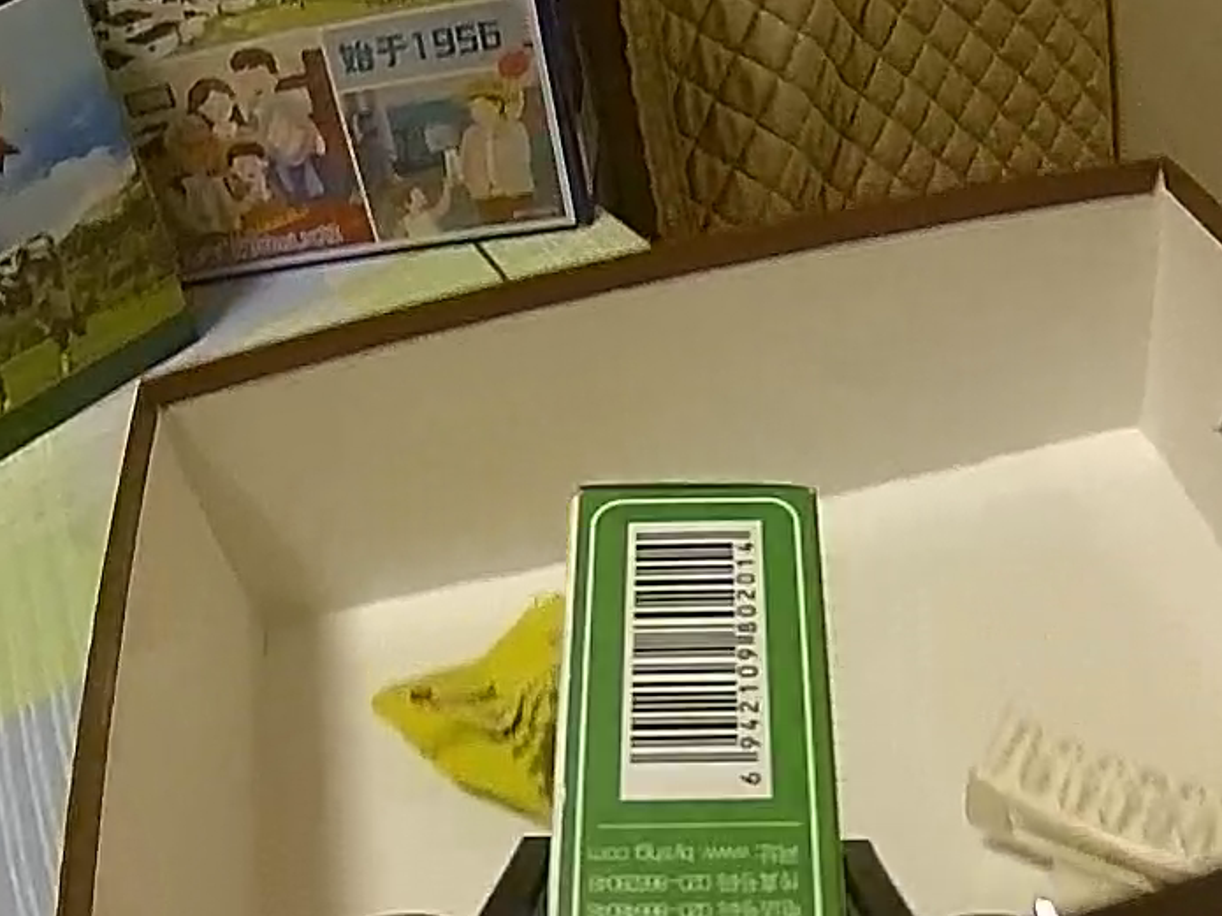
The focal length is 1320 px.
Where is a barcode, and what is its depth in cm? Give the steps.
Pixel: (691, 663)
Edge pixels: (623, 662), (763, 662)
Size in pixels = 763 − 623 = 140 px
Physical size ≈ 1.5 cm
Distance = focal length × physical size ÷ size in pixels = 1320 × 1.5 ÷ 140 = 14.1 cm
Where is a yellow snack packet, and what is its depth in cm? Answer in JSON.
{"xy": [486, 719], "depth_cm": 40.2}
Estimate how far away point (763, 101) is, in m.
0.74
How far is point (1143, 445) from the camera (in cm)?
47.2
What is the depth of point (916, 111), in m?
0.82
